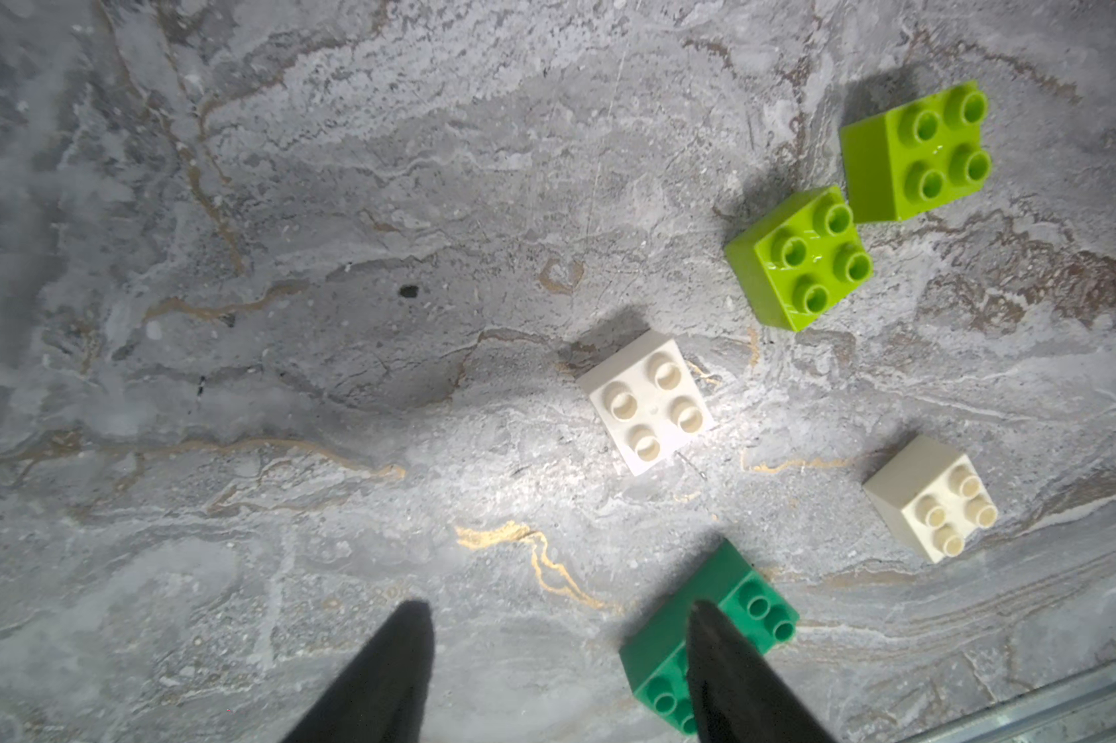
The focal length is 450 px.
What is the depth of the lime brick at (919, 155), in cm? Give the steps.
Actual span ≈ 3.0 cm
Edge pixels: (902, 106), (938, 206)
Span in pixels = √((938 - 902)² + (206 - 106)²) = 106 px
Depth = focal length × actual span / span in pixels = 450 × 3.0 / 106 = 12.7 cm
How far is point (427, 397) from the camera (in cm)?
15.1
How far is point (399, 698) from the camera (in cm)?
7.9
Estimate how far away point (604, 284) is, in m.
0.152
